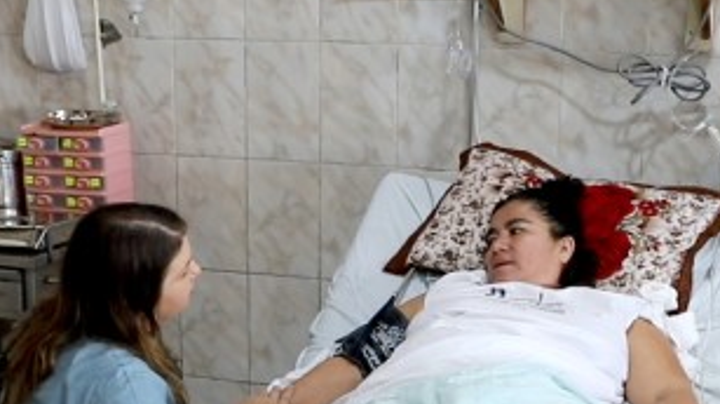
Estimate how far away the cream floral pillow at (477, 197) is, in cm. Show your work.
Endpoints: (516, 149), (401, 275)
Real size ~ 35.7 cm
Size in pixels = sqrt((516 - 401)**2 + (275 - 149)**2) = 171 px
Focal length ~ 1540 px
Distance from the camera = focal length * real size / size in pixels = 1540 * 35.7 / 171 = 321.5 cm
